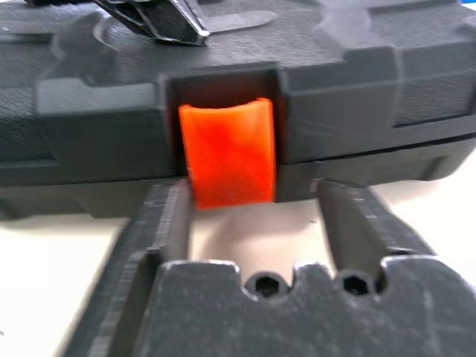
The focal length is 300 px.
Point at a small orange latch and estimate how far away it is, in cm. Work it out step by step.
Pixel: (228, 141)
Edge pixels: (187, 157), (274, 150)
Apparent span = sqrt((274 - 187)**2 + (157 - 150)**2) = 87 px
True span ~ 2.9 cm
Depth = focal length * true span / apparent span = 300 * 2.9 / 87 = 10.0 cm
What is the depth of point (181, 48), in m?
0.111
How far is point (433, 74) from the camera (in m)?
0.094
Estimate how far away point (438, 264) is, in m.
0.055
